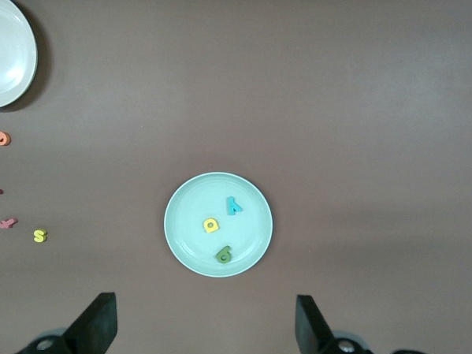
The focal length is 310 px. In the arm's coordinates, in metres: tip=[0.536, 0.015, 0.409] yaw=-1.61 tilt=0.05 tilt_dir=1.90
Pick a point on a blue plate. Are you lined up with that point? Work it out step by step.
Blue plate: pixel (224, 197)
Spot straight below the gripper: (230, 193)
Gap right in the image ≈ -0.012 m
Gap up in the image ≈ -0.007 m
Image right, in the arm's axes = (cos(yaw), sin(yaw)) = (cos(-1.61), sin(-1.61)) = (-0.039, -0.999)
Image up, in the arm's axes = (-sin(yaw), cos(yaw)) = (0.999, -0.039)
Move = gap right · image right + gap up · image up = -0.012 · (-0.039, -0.999) + (-0.007) · (0.999, -0.039) = (-0.007, 0.012) m
New position = tip + move = (0.536, 0.015) + (-0.007, 0.012) = (0.529, 0.027) m
Distance to move = √((-0.007)² + 0.012²) = 0.014 m
Lined up (within 0.02 m)? 0.014 < 0.02, so yes
